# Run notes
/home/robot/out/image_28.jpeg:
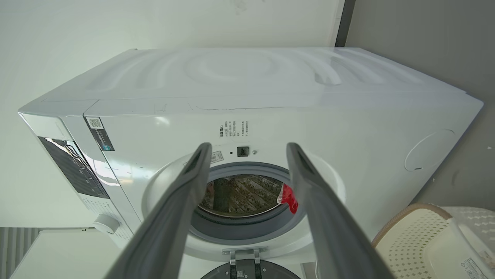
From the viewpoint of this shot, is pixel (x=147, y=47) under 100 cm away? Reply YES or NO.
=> YES
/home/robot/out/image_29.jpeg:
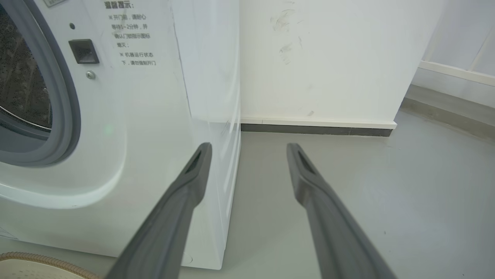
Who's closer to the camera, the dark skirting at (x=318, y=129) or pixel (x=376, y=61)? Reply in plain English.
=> That's pixel (x=376, y=61).
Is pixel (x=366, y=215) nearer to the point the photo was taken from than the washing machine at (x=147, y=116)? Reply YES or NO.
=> NO
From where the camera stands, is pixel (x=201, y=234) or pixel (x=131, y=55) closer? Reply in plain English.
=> Pixel (x=131, y=55) is closer.
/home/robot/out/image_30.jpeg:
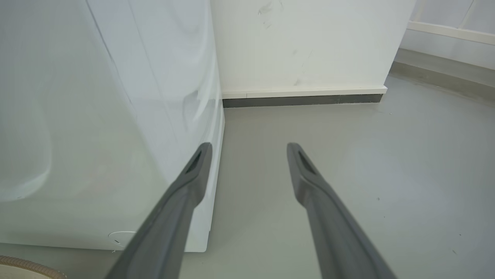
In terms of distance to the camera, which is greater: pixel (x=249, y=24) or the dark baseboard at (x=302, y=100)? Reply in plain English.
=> It's the dark baseboard at (x=302, y=100).
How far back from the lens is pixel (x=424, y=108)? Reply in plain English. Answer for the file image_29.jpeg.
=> Maybe 105.0 cm.
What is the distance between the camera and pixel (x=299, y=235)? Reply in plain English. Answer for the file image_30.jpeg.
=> Close to 44.2 cm.
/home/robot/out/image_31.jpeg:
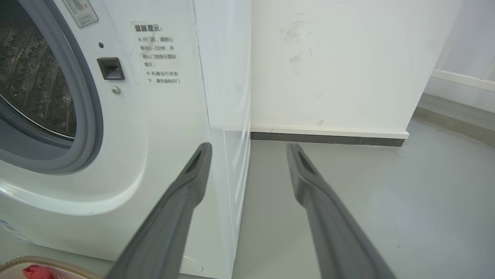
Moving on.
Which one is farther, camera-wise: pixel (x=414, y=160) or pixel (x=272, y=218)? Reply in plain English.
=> Pixel (x=414, y=160) is more distant.
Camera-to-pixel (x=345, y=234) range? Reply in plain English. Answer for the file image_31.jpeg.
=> I'd say 6.3 cm.
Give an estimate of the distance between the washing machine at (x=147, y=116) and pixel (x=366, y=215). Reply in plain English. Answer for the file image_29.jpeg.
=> I'd say 64.4 cm.
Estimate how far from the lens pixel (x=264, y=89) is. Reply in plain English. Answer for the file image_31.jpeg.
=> Close to 80.8 cm.
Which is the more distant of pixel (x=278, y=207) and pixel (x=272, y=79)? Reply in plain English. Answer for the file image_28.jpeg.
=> That's pixel (x=278, y=207).
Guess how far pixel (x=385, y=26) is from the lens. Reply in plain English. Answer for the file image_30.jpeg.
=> Roughly 66.4 cm from the viewpoint.
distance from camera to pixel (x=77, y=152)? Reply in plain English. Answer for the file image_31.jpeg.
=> It's roughly 26.3 cm from the lens.
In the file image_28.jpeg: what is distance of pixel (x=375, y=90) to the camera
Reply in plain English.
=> Depth: 37.1 cm.
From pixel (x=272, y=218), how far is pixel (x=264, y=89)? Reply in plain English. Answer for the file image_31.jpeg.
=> Around 50.1 cm.
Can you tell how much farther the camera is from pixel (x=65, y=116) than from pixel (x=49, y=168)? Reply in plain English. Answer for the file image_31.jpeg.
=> Estimated 22.4 cm.
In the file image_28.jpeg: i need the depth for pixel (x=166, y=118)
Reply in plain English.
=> 29.4 cm.
